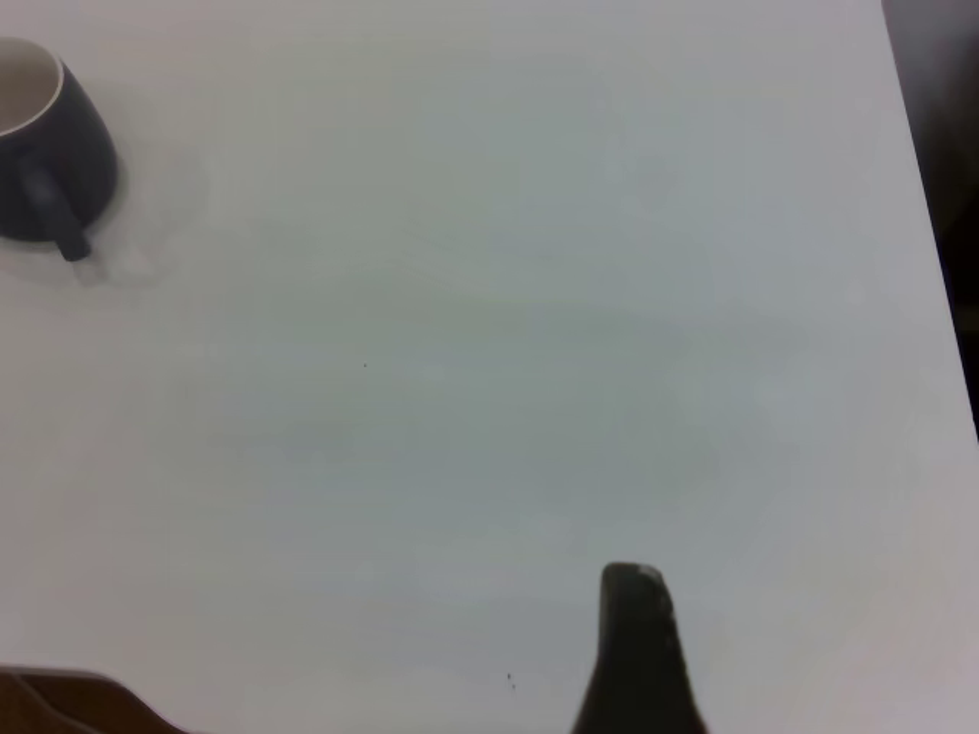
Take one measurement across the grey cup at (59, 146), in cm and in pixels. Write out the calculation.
True size ≈ 10.4 cm
Edge pixels: (59, 58), (59, 248)
Size in pixels = 248 - 58 = 190 px
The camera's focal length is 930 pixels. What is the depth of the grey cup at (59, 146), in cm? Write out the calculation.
Depth = focal length * true size / size in pixels = 930 * 10.4 / 190 = 50.9 cm
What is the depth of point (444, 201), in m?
0.594
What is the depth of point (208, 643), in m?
0.460
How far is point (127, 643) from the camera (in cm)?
46.0
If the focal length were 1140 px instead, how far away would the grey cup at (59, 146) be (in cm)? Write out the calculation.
Depth = focal length * true size / size in pixels = 1140 * 10.4 / 190 = 62.4 cm
